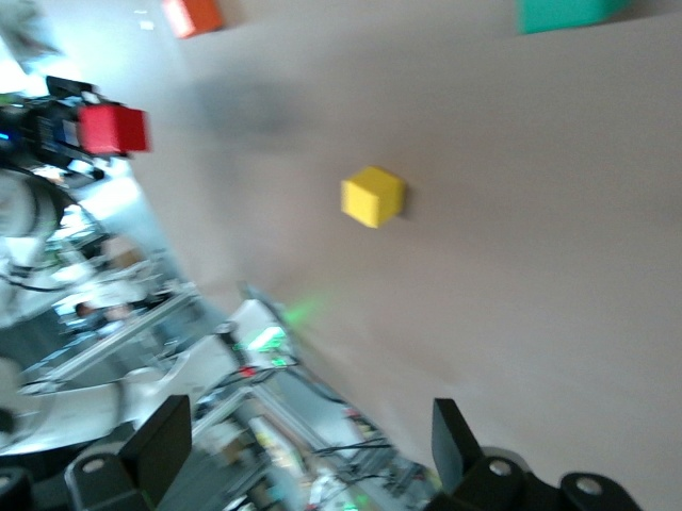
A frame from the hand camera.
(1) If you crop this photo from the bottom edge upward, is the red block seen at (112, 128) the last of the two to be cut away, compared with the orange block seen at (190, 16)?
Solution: no
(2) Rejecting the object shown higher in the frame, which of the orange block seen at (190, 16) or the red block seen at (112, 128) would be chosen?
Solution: the red block
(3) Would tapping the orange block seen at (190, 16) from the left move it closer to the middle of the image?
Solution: yes
